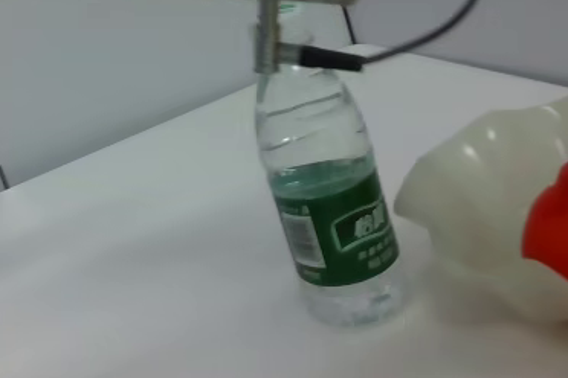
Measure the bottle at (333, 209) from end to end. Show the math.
True size ≈ 14.6 cm
Endpoints: (290, 66), (367, 322)
Size in the image = sqrt((367 - 290)^2 + (322 - 66)^2) = 267 px
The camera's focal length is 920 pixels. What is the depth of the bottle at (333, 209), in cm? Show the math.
Distance from the camera = focal length * true size / size in the image = 920 * 14.6 / 267 = 50.3 cm
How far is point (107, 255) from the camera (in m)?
0.696
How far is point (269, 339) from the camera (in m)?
0.527
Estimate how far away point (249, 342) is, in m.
0.529
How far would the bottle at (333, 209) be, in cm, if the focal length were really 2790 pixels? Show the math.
Distance from the camera = focal length * true size / size in the image = 2790 * 14.6 / 267 = 152.6 cm
